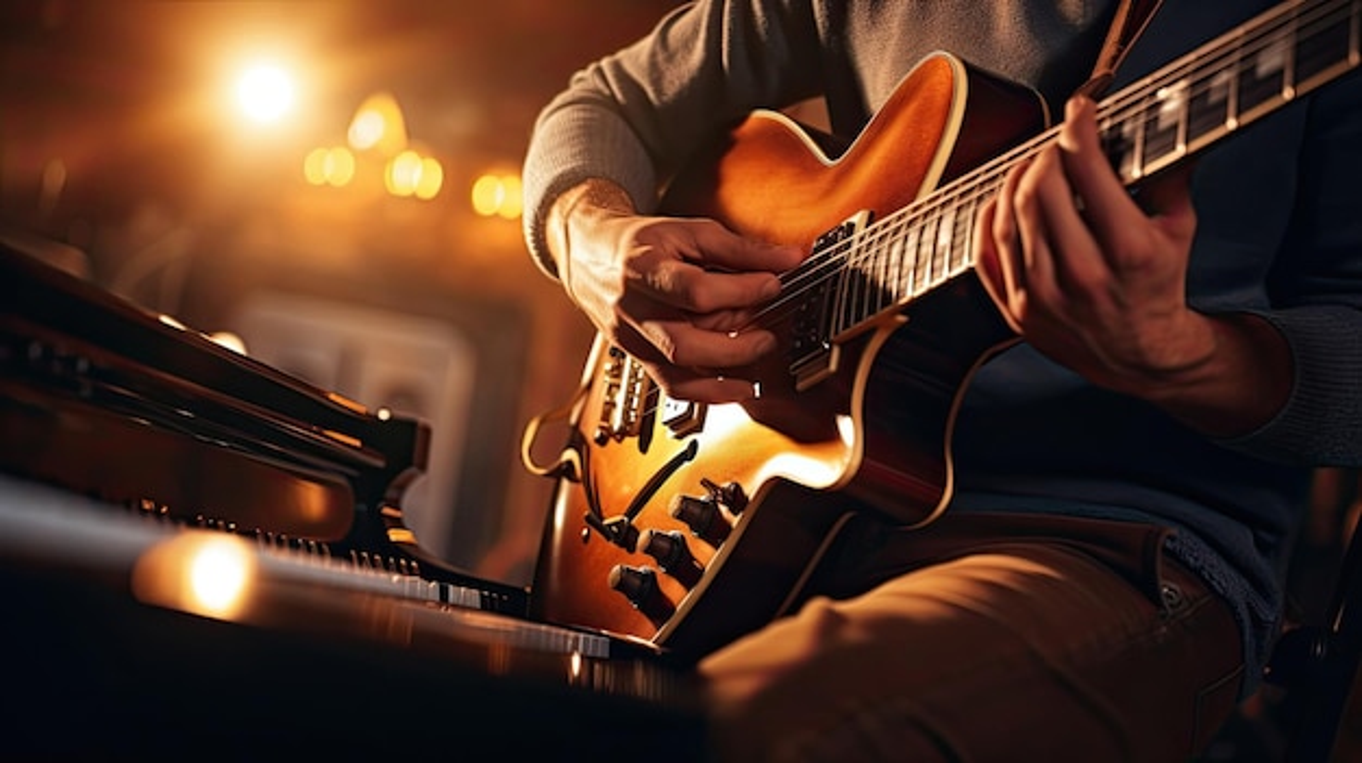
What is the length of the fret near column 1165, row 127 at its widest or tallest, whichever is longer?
4.4 centimetres
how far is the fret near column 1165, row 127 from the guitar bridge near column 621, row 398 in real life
49.3 centimetres
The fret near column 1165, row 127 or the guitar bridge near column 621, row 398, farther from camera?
the guitar bridge
